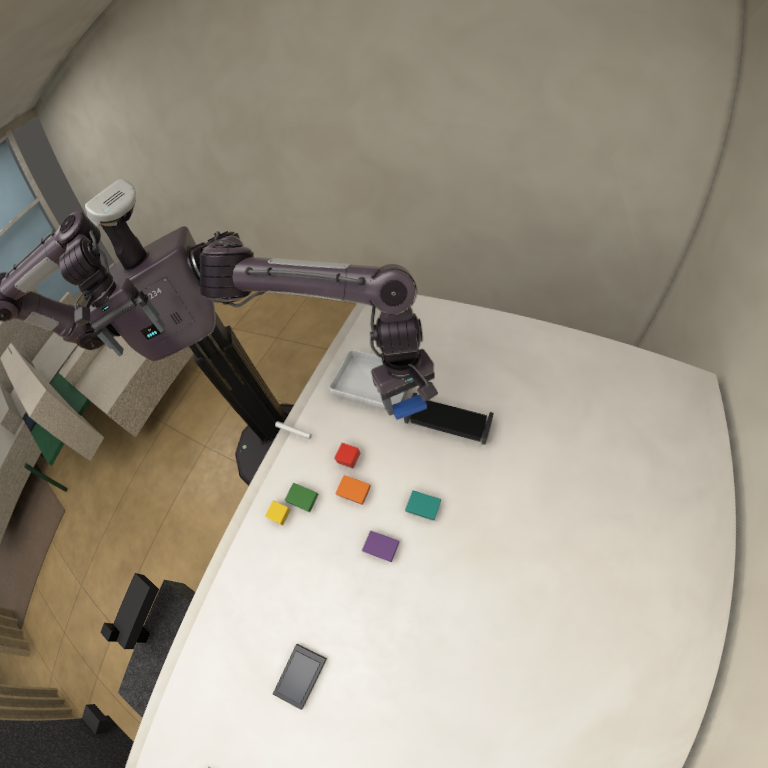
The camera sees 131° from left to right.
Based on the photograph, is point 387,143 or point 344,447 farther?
point 387,143

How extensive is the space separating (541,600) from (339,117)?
2162 millimetres

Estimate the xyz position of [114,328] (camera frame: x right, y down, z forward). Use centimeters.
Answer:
(-72.4, -14.9, 69.1)

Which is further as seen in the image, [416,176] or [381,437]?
[416,176]

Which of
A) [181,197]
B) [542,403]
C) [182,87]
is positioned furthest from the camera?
[181,197]

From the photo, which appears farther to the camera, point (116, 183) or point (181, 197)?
point (181, 197)

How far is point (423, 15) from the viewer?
81.4 centimetres

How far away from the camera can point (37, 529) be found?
5.169 ft

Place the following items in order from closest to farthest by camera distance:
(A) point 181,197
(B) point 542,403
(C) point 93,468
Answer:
(B) point 542,403, (C) point 93,468, (A) point 181,197

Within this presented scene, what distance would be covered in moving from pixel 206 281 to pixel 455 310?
0.884m

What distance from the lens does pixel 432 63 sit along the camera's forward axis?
40.01 inches

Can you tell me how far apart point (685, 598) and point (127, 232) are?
1.674 m

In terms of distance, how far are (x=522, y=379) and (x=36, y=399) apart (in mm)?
2293

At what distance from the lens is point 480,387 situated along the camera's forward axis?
3.165 ft

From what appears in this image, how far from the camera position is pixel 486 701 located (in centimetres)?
47.9

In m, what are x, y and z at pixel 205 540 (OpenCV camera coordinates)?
(-1.011, 0.886, 1.574)

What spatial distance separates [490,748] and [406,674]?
29.3 cm

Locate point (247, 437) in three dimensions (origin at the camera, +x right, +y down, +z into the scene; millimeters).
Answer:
(-714, 280, 1643)

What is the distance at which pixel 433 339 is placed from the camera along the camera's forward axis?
1.095 m

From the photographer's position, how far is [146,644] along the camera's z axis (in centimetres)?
74.7

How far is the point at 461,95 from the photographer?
1112 millimetres

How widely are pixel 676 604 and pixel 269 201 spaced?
2859 millimetres

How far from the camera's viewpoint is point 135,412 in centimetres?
177.0
